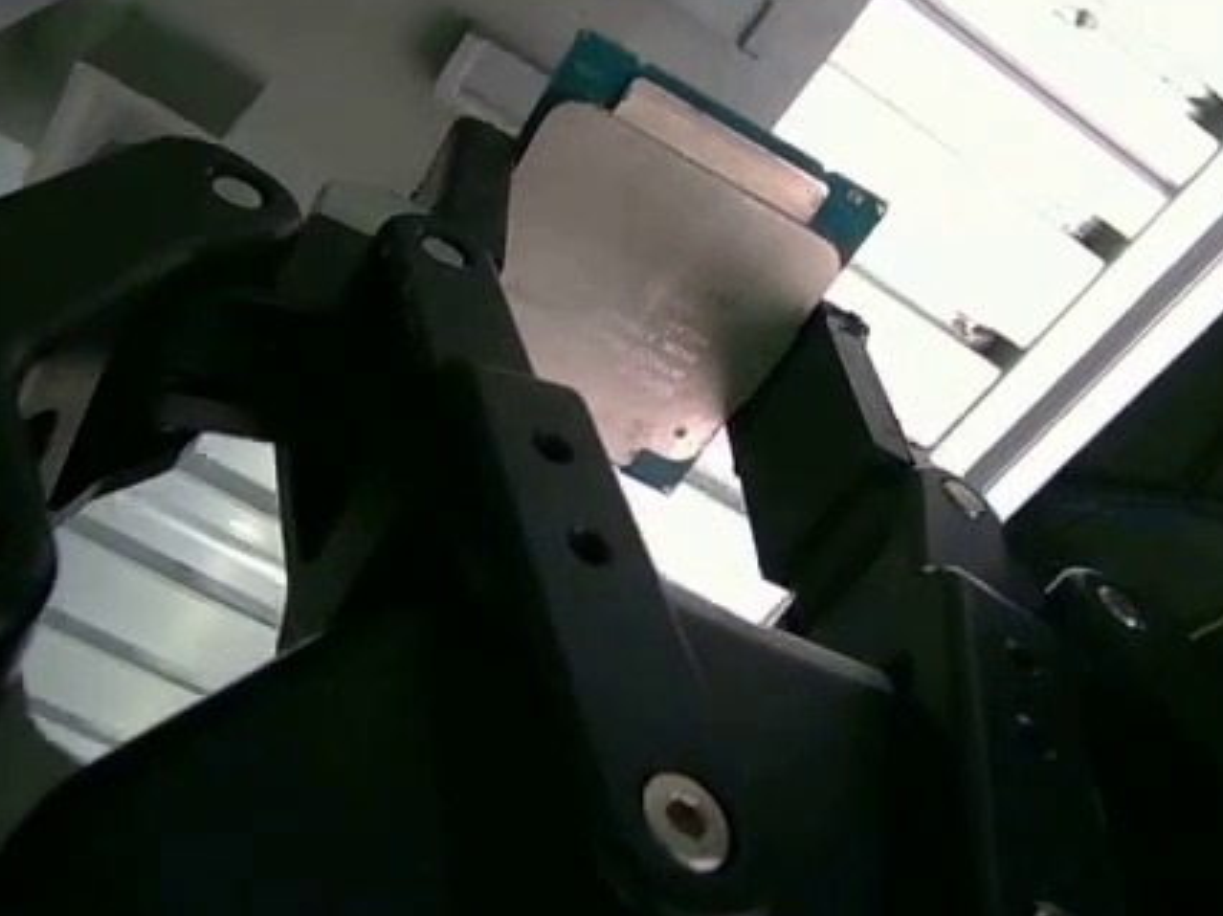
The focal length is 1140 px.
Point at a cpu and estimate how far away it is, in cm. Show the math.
Position in the image: (667, 277)
Edge pixels: (515, 166), (779, 355)
Span in the image = sqrt((779 - 515)^2 + (355 - 166)^2) = 325 px
Actual span ≈ 4.2 cm
Distance = focal length * actual span / span in the image = 1140 * 4.2 / 325 = 14.7 cm
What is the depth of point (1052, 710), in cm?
8.7
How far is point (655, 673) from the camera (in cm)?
6.9
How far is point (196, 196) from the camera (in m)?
0.10
